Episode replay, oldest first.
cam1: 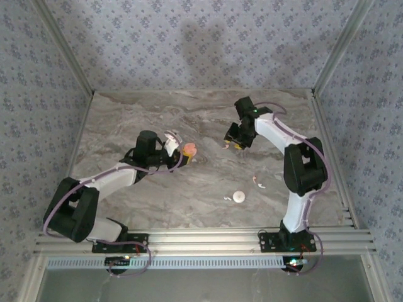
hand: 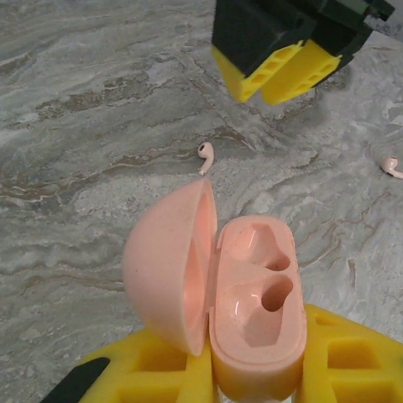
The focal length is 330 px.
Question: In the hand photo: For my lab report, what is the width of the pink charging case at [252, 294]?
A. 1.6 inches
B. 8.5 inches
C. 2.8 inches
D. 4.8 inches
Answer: A

